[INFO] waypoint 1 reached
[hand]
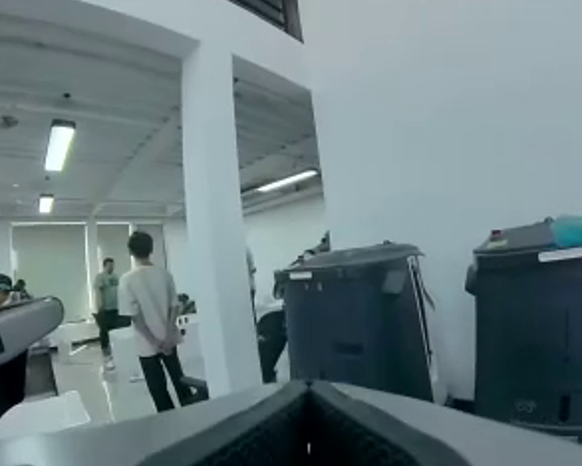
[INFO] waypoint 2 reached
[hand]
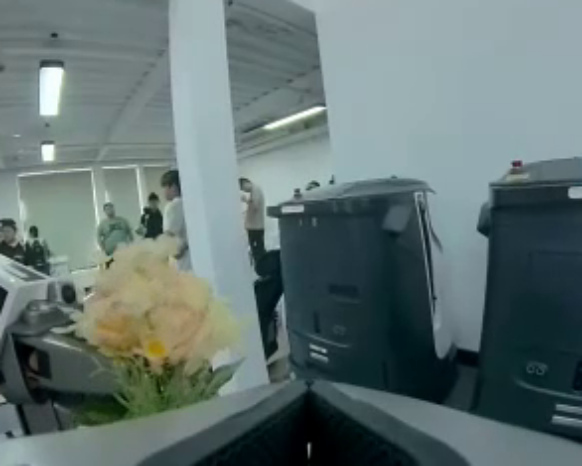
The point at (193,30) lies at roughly 1.25 meters from the camera.
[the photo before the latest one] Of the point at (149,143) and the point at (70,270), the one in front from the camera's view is the point at (149,143).
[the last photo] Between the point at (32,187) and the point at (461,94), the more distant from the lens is the point at (32,187).
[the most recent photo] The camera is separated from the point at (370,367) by 1.02 meters.
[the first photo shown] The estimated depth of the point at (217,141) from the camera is 1.54 meters.
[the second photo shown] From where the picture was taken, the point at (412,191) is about 1.06 meters away.
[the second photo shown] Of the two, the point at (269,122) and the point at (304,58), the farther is the point at (269,122).
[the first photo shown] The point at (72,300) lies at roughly 4.52 meters from the camera.
